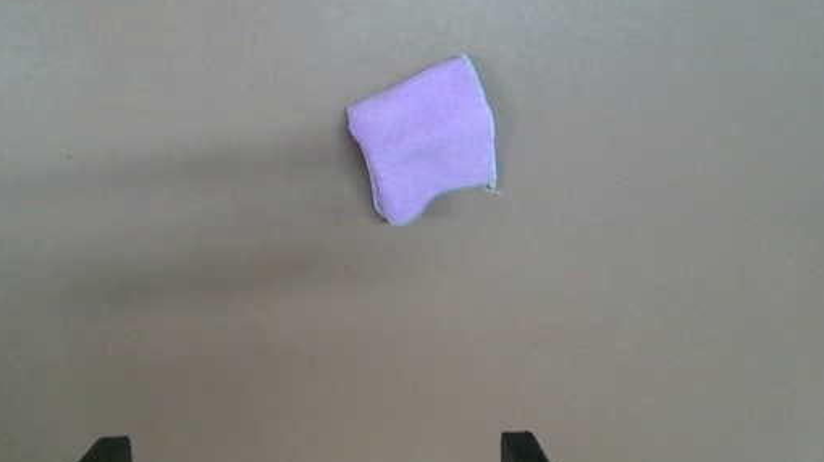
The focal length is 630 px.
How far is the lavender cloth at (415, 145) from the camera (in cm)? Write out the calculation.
Actual span ≈ 11.5 cm
Edge pixels: (368, 166), (492, 114)
Span in pixels = √((492 - 368)² + (166 - 114)²) = 134 px
Depth = focal length × actual span / span in pixels = 630 × 11.5 / 134 = 54.1 cm
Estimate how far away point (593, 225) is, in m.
0.589
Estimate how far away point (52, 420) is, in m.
0.639
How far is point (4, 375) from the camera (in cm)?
62.7
